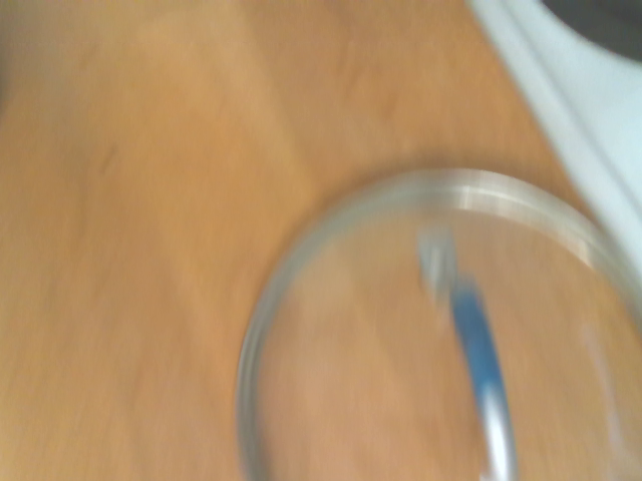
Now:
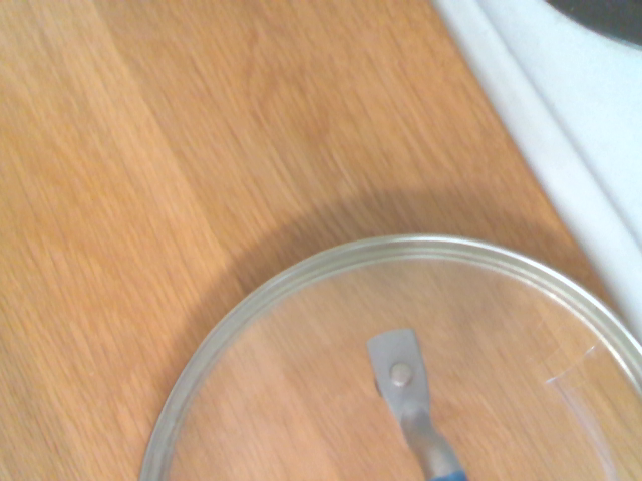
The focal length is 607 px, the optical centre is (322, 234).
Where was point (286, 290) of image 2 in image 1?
[357, 214]
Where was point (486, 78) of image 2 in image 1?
[517, 74]
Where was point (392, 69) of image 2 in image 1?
[446, 66]
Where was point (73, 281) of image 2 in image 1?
[208, 200]
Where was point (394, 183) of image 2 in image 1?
[443, 145]
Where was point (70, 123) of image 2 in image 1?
[214, 96]
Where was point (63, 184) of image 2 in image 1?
[206, 136]
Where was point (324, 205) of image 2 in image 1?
[389, 159]
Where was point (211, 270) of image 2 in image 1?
[303, 199]
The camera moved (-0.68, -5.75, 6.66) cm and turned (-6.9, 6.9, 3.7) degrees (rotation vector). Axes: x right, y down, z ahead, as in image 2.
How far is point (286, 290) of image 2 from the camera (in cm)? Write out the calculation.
Match in image 1: (357, 214)
Lens distortion: small
With the camera's turn undone = (357, 214) rotated by (6.9, -6.9, -3.7) degrees = (280, 140)
Parallax in y = 140 − 290 = -150 px
Pixels from centre = 140 − 234 = -94 px
Depth = (focal length × move down − pixels from centre × move ahead) ÷ parallax = (607 × (-5.75) − (-94) × 6.66) ÷ (-150) = (-3490.25 − (-626.04)) ÷ (-150) = -2864.21 ÷ (-150) = 19.1 cm
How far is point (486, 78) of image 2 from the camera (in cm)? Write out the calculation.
Match in image 1: (517, 74)
Lens distortion: small
With the camera's turn undone = (517, 74) rotated by (6.9, -6.9, -3.7) degrees = (432, -11)
Parallax in y = -11 − 78 = -89 px
Pixels from centre = -11 − 234 = -245 px
Depth = (focal length × move down − pixels from centre × move ahead) ÷ parallax = (607 × (-5.75) − (-245) × 6.66) ÷ (-89) = (-3490.25 − (-1631.7)) ÷ (-89) = -1858.55 ÷ (-89) = 20.9 cm
